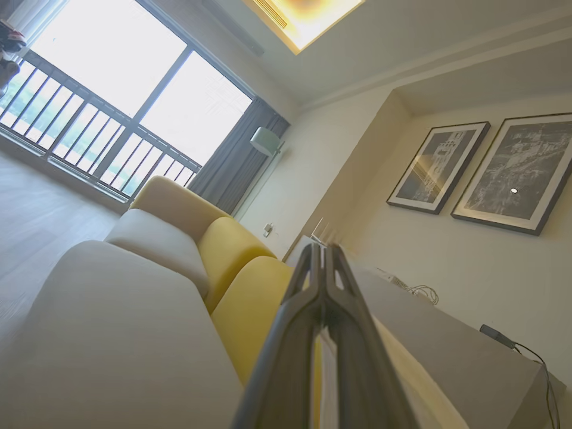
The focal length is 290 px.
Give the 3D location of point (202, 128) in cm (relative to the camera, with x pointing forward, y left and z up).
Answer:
(331.5, 92.0, 96.0)

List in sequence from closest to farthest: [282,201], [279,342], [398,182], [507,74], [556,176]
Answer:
[279,342], [556,176], [507,74], [398,182], [282,201]

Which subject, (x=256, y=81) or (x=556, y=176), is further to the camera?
(x=256, y=81)

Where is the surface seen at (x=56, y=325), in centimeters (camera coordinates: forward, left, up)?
(72.8, 53.9, -26.1)

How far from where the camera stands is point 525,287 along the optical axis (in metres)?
0.94

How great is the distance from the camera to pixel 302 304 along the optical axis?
2.97 inches

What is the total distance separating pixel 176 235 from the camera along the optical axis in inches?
84.36

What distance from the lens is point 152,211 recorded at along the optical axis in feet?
7.94

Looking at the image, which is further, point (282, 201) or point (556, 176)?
point (282, 201)

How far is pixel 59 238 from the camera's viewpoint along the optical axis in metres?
1.95

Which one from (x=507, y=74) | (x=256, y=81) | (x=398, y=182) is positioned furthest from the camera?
(x=256, y=81)

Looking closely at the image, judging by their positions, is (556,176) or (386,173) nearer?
(556,176)

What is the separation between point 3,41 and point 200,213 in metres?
1.69

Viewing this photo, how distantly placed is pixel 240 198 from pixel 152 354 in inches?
103.43

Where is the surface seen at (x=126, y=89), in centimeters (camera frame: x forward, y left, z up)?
(303.4, 161.1, 126.2)

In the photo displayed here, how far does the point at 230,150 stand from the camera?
329.2cm

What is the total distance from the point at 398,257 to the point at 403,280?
142 millimetres

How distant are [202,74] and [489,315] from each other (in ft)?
11.06

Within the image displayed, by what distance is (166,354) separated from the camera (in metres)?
0.82

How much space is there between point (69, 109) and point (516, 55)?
3.58 meters

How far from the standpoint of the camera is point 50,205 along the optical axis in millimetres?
2325

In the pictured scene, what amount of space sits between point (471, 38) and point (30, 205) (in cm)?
301.1

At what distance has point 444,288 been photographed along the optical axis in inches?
46.54
